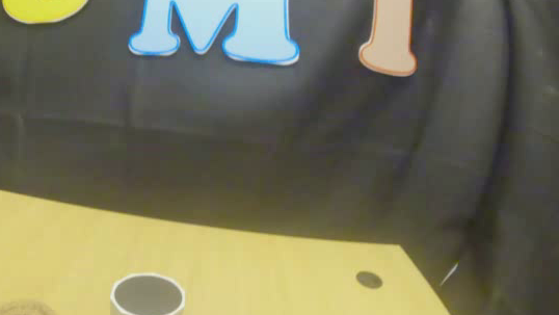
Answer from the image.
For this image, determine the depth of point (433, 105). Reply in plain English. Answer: In this image, the depth of point (433, 105) is roughly 717 millimetres.
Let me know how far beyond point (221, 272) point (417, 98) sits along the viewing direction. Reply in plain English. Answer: Relative to the camera, point (417, 98) is deeper than point (221, 272) by 219 millimetres.
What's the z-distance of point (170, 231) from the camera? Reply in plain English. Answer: Measured from the camera, point (170, 231) is 582 millimetres away.
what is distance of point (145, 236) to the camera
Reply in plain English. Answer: The range from the camera to point (145, 236) is 539 millimetres.
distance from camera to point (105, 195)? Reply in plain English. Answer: Along the camera's viewing axis, point (105, 195) is 675 millimetres out.
